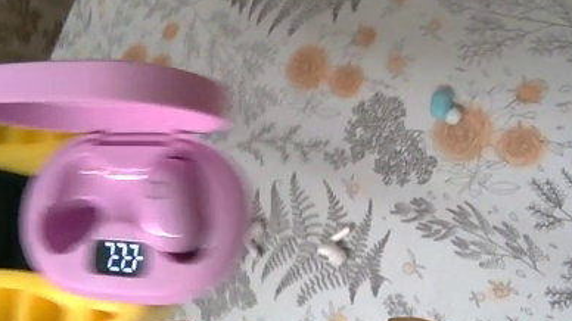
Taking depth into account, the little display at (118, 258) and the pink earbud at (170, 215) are two centimetres apart.
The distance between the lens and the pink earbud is thirteen centimetres.
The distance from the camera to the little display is thirteen centimetres.
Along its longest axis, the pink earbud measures two centimetres.
